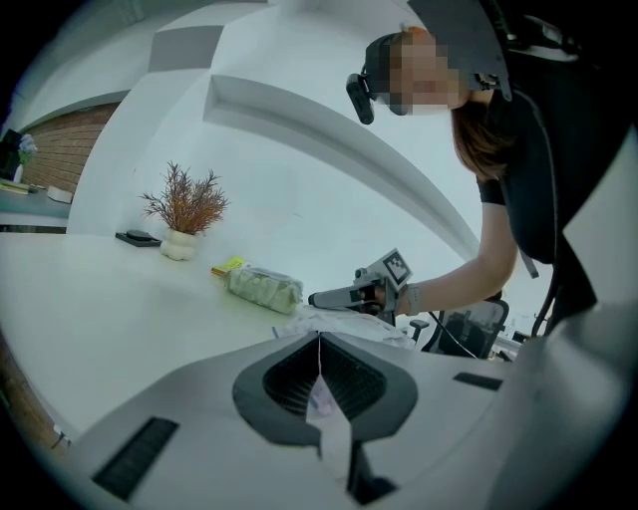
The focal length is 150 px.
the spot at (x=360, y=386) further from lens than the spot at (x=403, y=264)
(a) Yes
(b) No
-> b
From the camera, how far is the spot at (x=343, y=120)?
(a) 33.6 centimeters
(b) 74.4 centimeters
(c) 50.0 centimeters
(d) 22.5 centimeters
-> c
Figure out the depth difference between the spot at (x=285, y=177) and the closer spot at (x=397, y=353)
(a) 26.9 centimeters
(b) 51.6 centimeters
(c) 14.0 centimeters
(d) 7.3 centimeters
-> b
